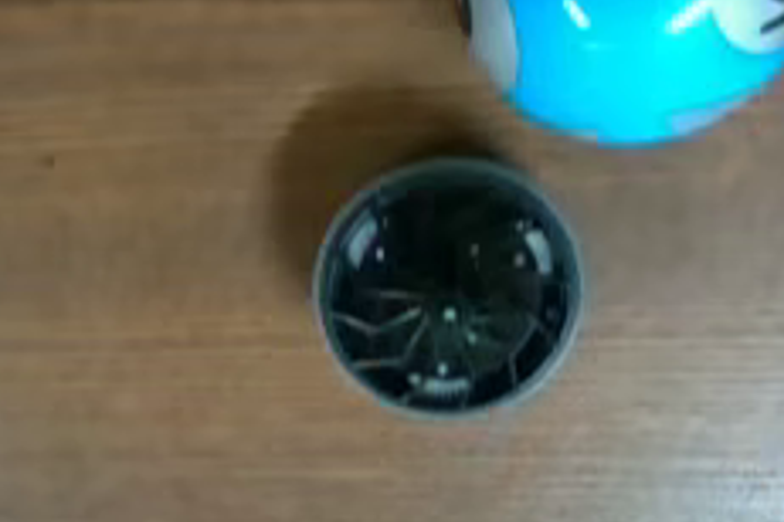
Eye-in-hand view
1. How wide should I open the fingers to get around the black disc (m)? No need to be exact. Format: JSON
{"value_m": 0.05}
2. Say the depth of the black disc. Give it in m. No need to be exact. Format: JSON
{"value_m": 0.21}
